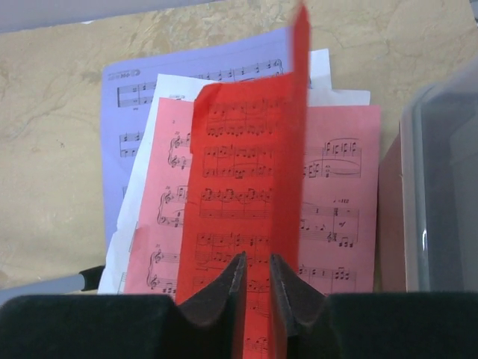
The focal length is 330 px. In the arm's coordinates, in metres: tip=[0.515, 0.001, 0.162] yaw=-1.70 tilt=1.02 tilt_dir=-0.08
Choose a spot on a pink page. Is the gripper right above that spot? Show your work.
Pink page: at (337, 226)
Spot straight below the gripper: (270, 270)
Gap right in the image ≈ 0.059 m
Gap up in the image ≈ 0.037 m
Image right, in the arm's axes = (cos(yaw), sin(yaw)) = (cos(-1.70), sin(-1.70)) = (-0.129, -0.992)
Image up, in the arm's axes = (-sin(yaw), cos(yaw)) = (0.992, -0.129)
Move = gap right × image right + gap up × image up = 0.059 × (-0.129, -0.992) + 0.037 × (0.992, -0.129) = (0.029, -0.063) m
Target = tip + move = (0.515, 0.001) + (0.029, -0.063) = (0.544, -0.062) m
Length of the move = √(0.029² + (-0.063)²) = 0.069 m
Lined up (within 0.02 m)? 0.069 ≥ 0.02, so no
